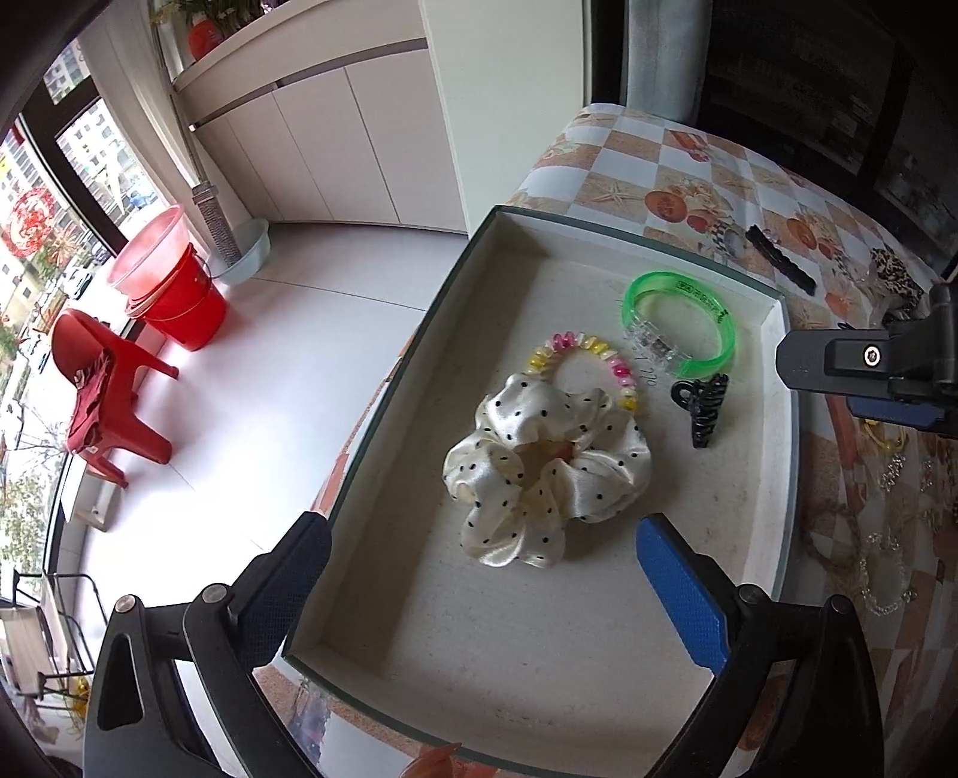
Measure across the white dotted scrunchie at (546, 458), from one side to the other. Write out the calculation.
True size ≈ 6.5 cm
Edges: (482, 400), (577, 518)
Size in pixels = √((577 - 482)² + (518 - 400)²) = 151 px
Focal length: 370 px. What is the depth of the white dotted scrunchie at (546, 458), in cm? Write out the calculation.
Depth = focal length · true size / size in pixels = 370 · 6.5 / 151 = 15.9 cm
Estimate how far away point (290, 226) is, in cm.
124.1
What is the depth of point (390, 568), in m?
0.17
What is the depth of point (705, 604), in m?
0.06
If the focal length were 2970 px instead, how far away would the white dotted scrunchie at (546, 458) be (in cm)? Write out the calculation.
Depth = focal length · true size / size in pixels = 2970 · 6.5 / 151 = 127.8 cm
